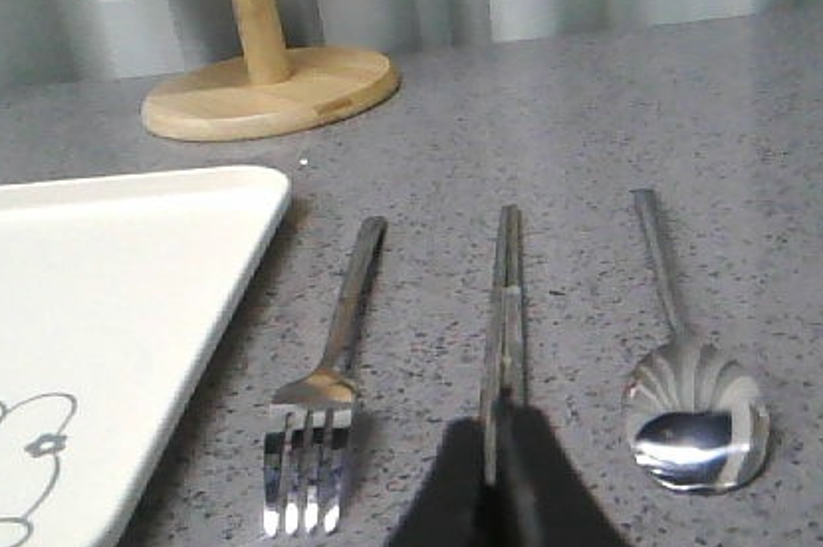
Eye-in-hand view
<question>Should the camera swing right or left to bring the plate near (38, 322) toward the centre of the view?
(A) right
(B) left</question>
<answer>B</answer>
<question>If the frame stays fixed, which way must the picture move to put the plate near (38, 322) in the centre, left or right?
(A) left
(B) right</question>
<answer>B</answer>
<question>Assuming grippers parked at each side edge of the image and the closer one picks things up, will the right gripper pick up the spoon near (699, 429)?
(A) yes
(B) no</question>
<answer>A</answer>
